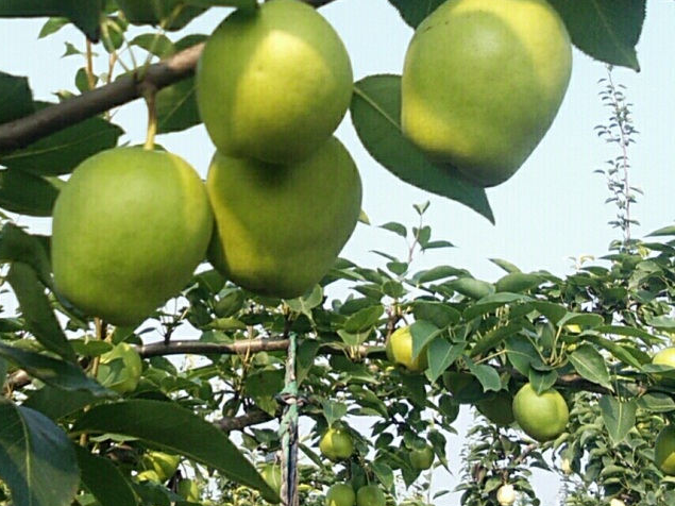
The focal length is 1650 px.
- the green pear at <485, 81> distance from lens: 74.2cm
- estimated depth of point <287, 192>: 75.9cm
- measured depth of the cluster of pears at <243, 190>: 76.7cm
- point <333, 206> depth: 77.4cm
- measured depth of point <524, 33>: 75.4cm
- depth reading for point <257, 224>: 76.3cm
